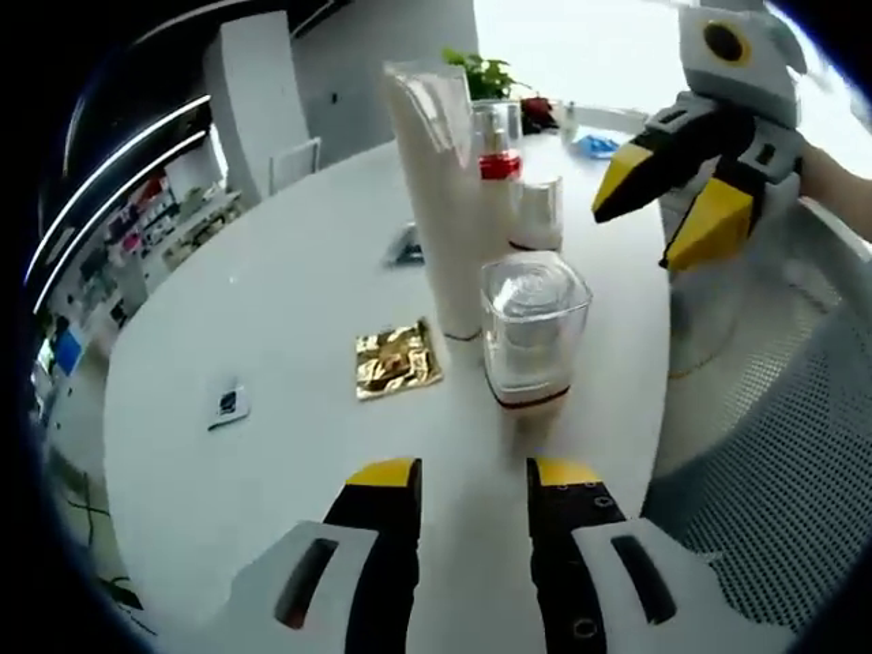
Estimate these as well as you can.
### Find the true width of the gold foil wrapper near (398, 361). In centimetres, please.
Around 6.1 cm, I'd say.

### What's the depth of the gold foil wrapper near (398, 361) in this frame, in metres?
0.213 m, roughly.

